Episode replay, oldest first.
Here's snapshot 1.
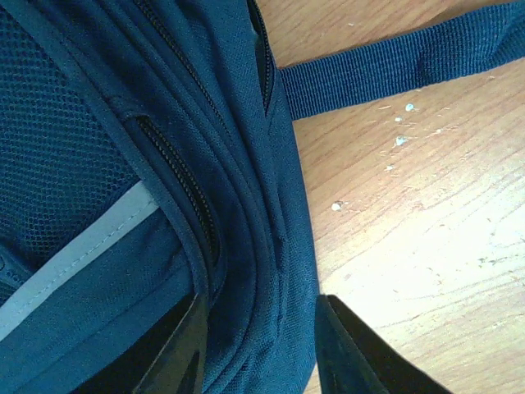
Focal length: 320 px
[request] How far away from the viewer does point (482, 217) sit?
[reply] 14.6 cm
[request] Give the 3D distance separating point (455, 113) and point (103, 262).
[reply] 15.4 cm
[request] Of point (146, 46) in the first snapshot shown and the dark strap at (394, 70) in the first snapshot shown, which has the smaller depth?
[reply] point (146, 46) in the first snapshot shown
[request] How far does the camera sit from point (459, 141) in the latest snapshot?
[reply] 14.2 cm
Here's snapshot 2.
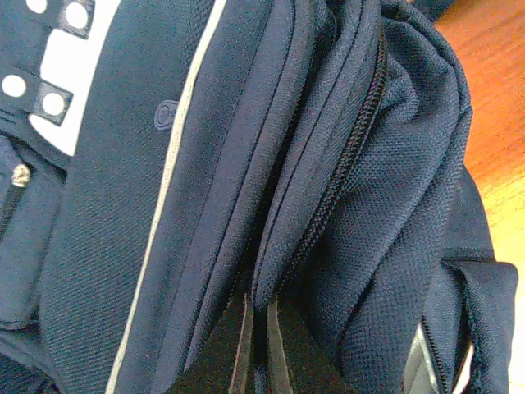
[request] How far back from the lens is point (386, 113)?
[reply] 9.9 cm
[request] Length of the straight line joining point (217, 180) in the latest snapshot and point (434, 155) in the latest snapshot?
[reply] 6.6 cm
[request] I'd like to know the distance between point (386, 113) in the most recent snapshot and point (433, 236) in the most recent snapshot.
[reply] 3.9 cm
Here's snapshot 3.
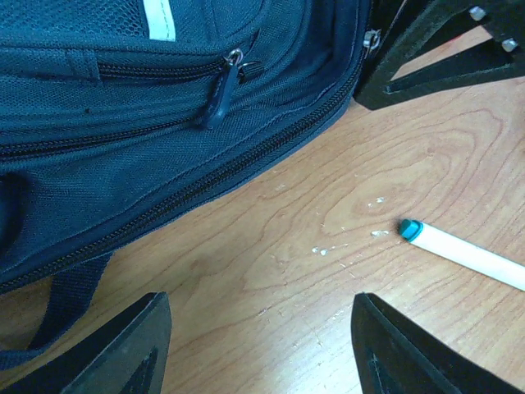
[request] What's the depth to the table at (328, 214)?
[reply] 17.5 cm
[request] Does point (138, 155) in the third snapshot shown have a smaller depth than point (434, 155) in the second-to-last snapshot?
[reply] no
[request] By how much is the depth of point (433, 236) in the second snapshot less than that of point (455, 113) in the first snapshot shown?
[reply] 5.0 cm
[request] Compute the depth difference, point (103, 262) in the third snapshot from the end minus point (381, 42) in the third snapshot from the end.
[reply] -3.3 cm
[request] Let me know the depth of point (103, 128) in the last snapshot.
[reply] 12.7 cm
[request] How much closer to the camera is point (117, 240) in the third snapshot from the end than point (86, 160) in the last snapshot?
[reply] 2.3 cm
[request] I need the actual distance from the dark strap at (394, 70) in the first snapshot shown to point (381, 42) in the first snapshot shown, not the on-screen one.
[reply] 1.3 cm
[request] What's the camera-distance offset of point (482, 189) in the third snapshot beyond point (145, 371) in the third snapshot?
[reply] 11.3 cm
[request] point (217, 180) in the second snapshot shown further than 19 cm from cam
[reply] no
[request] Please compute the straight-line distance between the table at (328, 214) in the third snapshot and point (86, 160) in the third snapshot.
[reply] 11.9 cm
